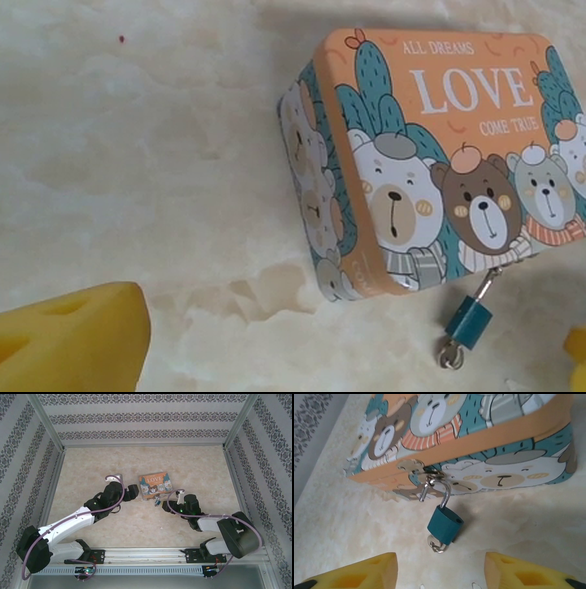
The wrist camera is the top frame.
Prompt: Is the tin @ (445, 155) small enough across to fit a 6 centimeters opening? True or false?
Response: False

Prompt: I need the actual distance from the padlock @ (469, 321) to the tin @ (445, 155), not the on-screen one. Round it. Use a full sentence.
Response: The distance from the padlock @ (469, 321) to the tin @ (445, 155) is 10 centimeters.

